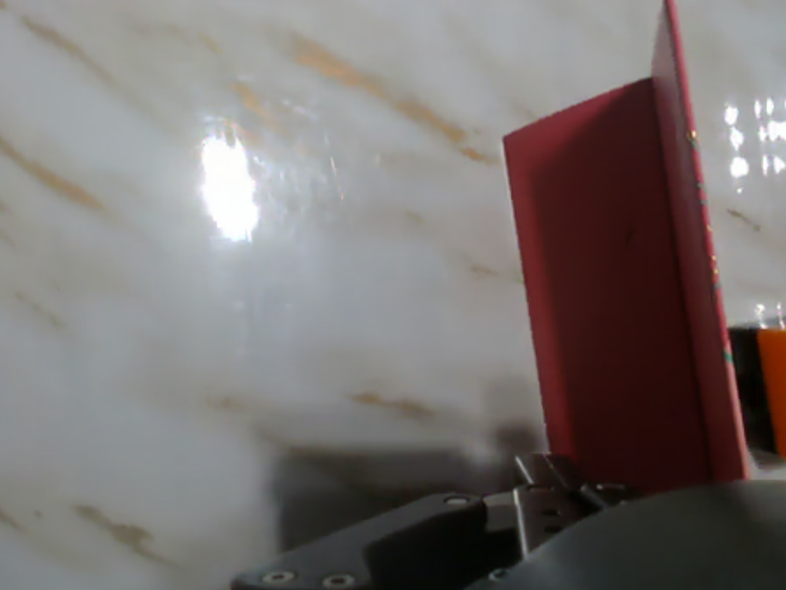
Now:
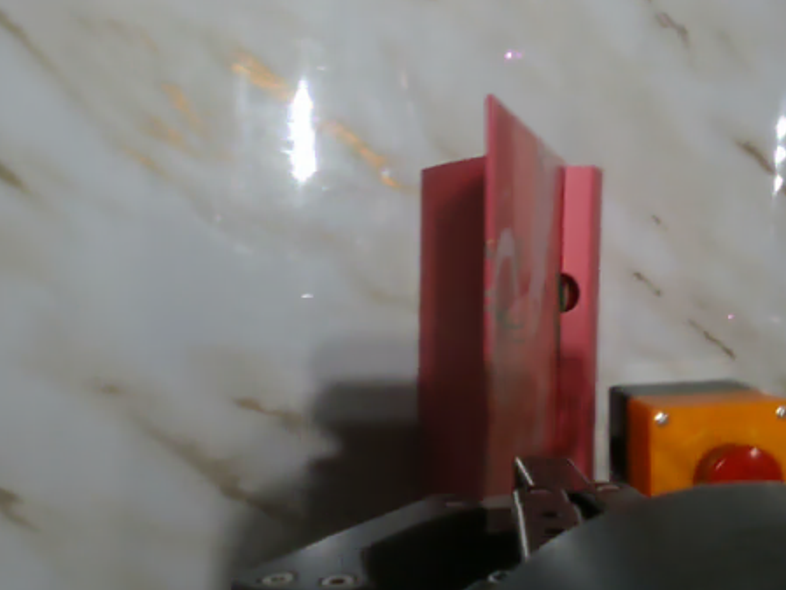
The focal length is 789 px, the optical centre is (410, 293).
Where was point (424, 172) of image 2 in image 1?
[506, 139]
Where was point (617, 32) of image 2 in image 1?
out of view
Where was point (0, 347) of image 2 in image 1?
[99, 380]
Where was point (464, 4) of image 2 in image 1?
out of view
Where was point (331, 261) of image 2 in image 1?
[427, 242]
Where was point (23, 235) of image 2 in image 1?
[108, 258]
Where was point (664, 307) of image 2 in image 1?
[764, 243]
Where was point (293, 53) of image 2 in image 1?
[358, 36]
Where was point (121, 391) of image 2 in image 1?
[232, 408]
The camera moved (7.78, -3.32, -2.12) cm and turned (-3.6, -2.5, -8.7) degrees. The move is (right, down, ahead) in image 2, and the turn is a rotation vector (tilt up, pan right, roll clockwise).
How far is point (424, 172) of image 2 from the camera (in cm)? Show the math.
In image 1: (506, 139)
Lens distortion: small
Without the rotation = (506, 139) rotated by (3.6, 2.5, 8.7) degrees = (569, 105)
Shift in x = 569 - 424 = 145 px
Pixels from centre = 569 - 410 = 159 px
Depth = (focal length · move right - pixels from centre · move ahead) / shift = (789 · 7.78 - 159 · (-2.12)) / 145 = (6138.42 - (-337.08)) / 145 = 6475.5 / 145 = 44.7 cm
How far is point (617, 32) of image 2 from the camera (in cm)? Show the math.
In image 1: out of view, so can't triangulate
Depth ≈ 45.7 cm
